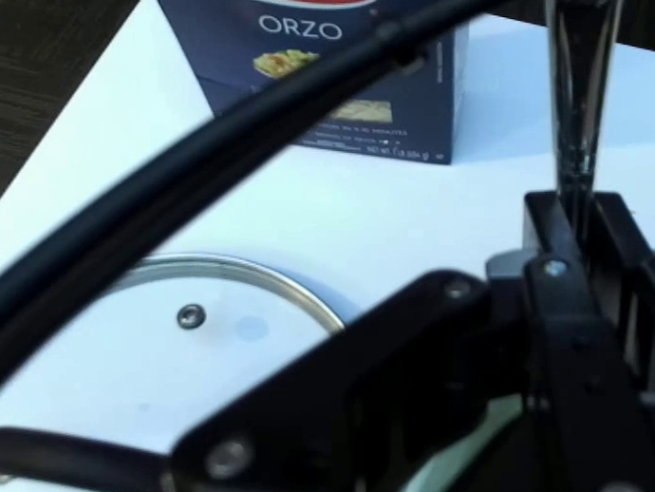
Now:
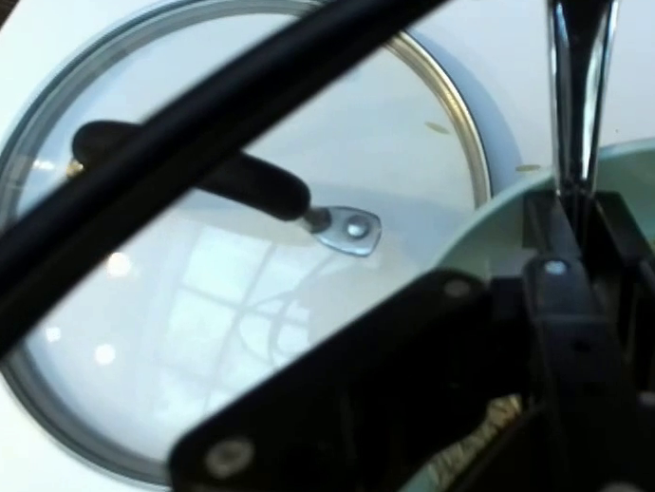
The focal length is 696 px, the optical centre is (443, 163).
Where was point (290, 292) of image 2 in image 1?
out of view
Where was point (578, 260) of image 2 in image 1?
on the gripper
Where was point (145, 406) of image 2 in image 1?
out of view
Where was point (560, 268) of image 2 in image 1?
on the gripper
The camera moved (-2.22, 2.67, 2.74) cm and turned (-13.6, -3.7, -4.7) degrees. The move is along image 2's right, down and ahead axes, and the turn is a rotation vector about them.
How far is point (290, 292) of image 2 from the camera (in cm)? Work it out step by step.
In image 1: out of view, so can't triangulate
Depth by eye: about 22.8 cm
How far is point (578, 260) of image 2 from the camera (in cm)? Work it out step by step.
In image 1: it moves with the camera, so can't triangulate
Depth by eye: about 13.4 cm
